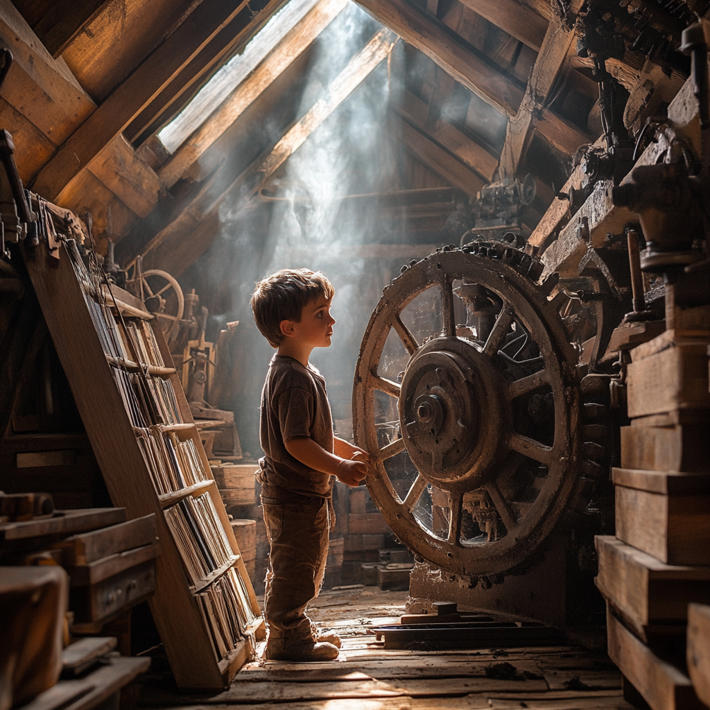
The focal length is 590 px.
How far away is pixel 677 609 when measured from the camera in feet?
4.54

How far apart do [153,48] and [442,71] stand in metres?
3.15

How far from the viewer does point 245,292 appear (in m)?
7.32

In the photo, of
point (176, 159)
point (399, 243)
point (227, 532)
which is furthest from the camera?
point (399, 243)

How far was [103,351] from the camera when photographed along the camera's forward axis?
8.10 ft

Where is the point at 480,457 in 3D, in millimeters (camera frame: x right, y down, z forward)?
(586, 482, 2771)

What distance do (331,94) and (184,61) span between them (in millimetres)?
3093

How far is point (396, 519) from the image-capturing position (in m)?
3.23

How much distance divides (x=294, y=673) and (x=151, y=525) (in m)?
0.78

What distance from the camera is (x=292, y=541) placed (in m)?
2.55

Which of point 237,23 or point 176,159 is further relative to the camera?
point 176,159

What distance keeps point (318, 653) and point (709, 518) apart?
5.46 feet

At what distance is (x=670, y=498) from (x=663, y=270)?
2.12 ft

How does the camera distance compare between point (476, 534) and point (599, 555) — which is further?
point (476, 534)

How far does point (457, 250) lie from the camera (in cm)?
298

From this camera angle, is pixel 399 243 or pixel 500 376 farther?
pixel 399 243

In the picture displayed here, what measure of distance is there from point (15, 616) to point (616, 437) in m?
2.28

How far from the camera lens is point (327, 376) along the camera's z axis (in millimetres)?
7516

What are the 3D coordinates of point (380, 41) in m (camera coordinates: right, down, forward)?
(0.28, -3.42, 6.46)

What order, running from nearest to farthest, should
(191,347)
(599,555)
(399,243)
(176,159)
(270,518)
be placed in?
(599,555) < (270,518) < (176,159) < (191,347) < (399,243)

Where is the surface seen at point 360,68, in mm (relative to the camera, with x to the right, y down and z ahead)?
(65, -3175, 6559)

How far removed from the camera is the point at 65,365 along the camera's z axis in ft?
8.03

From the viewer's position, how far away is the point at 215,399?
6.88 meters
